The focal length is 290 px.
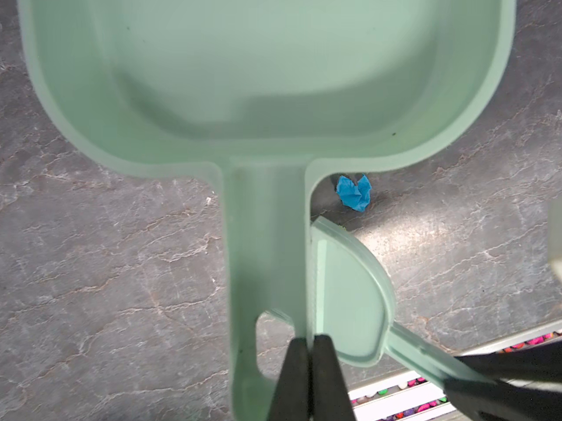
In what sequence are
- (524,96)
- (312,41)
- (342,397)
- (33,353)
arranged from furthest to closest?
1. (33,353)
2. (524,96)
3. (312,41)
4. (342,397)

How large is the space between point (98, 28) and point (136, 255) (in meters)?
0.175

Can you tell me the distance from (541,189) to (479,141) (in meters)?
0.082

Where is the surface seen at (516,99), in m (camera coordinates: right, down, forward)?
(0.214, -0.093, 0.244)

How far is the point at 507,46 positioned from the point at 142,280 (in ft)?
0.888

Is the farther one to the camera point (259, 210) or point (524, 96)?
point (524, 96)

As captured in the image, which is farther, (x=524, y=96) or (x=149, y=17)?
(x=524, y=96)

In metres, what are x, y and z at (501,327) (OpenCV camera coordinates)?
(0.226, 0.111, 0.293)

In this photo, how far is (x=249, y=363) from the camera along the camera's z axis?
9.8 centimetres

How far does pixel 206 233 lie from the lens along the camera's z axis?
25.2 cm

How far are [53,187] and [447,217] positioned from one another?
0.328 meters

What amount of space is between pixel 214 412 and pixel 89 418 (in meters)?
0.104

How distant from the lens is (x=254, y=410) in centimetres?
7.1

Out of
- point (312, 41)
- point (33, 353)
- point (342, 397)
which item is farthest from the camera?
point (33, 353)

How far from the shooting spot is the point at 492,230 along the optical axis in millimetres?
269

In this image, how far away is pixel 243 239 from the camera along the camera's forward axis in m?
0.093

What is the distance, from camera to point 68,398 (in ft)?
0.905

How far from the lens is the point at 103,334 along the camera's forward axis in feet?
0.871

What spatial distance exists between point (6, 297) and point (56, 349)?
0.053 meters

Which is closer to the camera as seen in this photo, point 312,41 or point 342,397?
point 342,397

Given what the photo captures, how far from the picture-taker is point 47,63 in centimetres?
9.4

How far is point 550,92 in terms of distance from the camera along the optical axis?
0.245 metres

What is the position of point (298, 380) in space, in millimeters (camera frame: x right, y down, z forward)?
(5, 39, 77)
